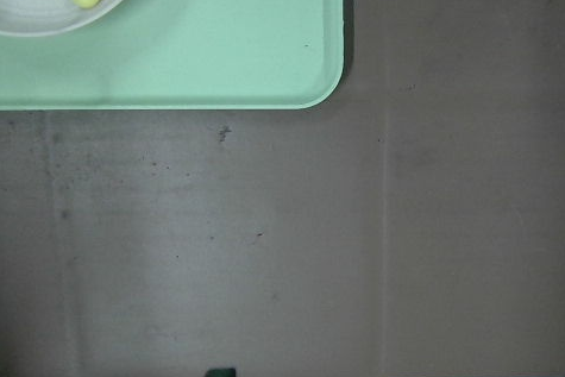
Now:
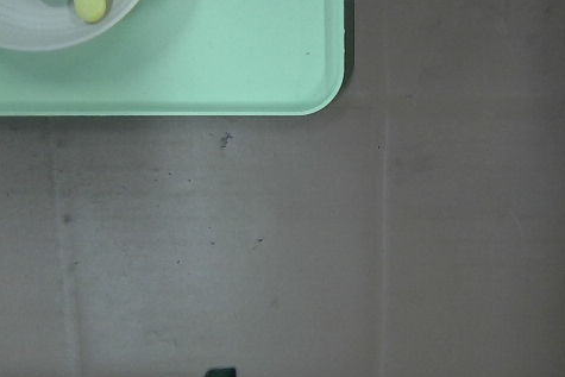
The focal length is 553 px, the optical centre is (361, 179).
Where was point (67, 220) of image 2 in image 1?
[65, 215]
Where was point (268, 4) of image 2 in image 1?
out of view
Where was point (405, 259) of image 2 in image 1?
[405, 253]
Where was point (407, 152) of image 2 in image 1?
[407, 146]
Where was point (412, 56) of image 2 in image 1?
[412, 48]
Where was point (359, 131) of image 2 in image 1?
[359, 124]
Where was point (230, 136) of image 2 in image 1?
[228, 129]
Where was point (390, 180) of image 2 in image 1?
[390, 173]
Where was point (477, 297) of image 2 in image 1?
[478, 291]
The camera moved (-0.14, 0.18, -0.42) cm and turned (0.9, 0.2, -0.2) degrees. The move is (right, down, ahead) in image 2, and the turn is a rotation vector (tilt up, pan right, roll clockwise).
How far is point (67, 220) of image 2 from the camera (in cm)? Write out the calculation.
Match in image 1: (65, 215)
Lens distortion: small
Corrected for the turn = (65, 215) rotated by (-0.9, -0.2, 0.2) degrees = (62, 223)
Disparity in x = 62 − 67 = -5 px, too small to triangulate
Estimated depth ≈ 43.0 cm
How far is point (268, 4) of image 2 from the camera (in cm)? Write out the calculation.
Match in image 1: out of view, so can't triangulate
Estimated depth ≈ 40.3 cm
